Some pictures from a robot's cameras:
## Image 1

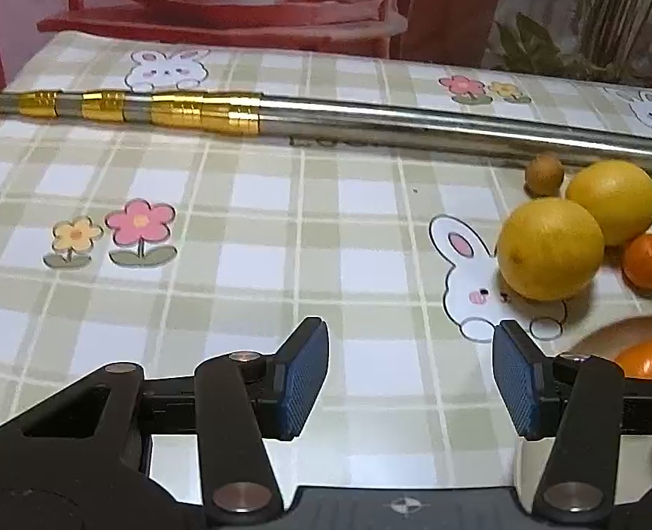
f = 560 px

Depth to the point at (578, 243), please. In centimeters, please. It's about 26.3 centimetres away.
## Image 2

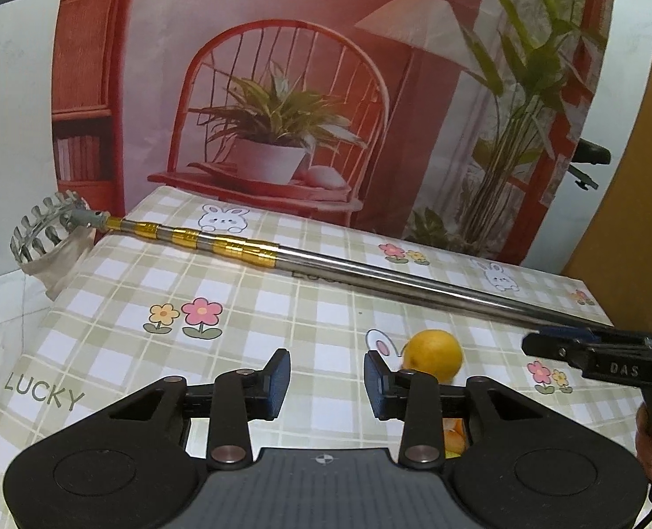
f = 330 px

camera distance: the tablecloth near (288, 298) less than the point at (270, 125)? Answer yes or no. Yes
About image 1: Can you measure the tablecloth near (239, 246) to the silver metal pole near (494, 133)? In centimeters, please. My estimate is 18.6 centimetres.
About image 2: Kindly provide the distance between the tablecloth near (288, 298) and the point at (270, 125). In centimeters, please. Roughly 35.5 centimetres.
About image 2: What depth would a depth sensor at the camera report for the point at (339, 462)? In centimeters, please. Roughly 5.7 centimetres from the viewpoint.
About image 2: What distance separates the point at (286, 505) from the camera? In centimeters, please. It's roughly 4.4 centimetres from the lens.
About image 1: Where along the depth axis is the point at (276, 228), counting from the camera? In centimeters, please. It's about 32.2 centimetres away.
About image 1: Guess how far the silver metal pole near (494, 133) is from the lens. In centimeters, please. 36.3 centimetres from the camera.
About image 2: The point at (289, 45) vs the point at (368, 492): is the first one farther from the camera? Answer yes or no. Yes
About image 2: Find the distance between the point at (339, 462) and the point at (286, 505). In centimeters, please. approx 1.6 centimetres
